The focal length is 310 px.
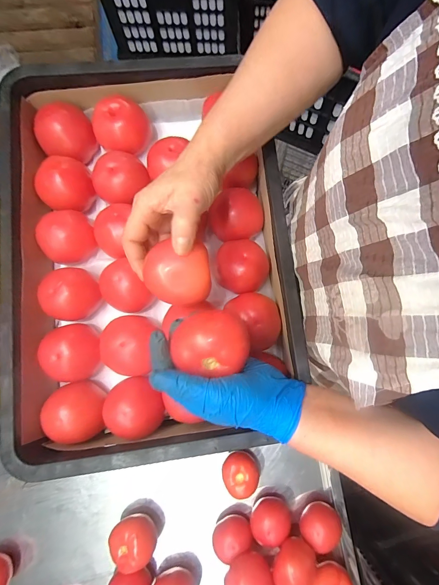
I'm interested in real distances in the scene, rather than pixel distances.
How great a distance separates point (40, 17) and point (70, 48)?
1.785 ft

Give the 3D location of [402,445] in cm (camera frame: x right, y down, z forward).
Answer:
(16.5, 13.9, 25.4)

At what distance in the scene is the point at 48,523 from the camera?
56.2cm

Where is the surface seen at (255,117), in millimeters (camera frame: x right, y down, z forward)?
(39, -172, 318)

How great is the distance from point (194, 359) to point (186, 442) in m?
0.113

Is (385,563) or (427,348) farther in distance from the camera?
(385,563)

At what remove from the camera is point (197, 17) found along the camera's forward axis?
1.224 metres

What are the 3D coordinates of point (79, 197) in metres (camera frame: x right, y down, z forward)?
(-0.180, -0.123, 0.448)

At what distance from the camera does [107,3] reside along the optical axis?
1224 mm

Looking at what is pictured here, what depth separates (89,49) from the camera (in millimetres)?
1842

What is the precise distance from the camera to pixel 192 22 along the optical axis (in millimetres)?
1244

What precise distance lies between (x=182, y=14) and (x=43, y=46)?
3.316 feet

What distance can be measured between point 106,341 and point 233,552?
0.398 meters

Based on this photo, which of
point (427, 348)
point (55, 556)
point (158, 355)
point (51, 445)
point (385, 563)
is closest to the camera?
point (427, 348)

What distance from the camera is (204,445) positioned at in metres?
0.331

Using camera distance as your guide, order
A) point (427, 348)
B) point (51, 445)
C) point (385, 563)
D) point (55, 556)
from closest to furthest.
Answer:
point (427, 348) → point (51, 445) → point (385, 563) → point (55, 556)

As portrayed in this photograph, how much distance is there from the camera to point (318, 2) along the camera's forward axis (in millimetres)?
296

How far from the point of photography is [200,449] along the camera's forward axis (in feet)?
1.081

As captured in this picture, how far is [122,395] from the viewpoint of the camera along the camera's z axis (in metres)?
0.374

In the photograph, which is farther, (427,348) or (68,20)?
(68,20)

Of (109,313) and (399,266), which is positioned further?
(109,313)

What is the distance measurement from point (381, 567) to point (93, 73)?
0.812 metres

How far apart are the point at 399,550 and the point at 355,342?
47.4 centimetres
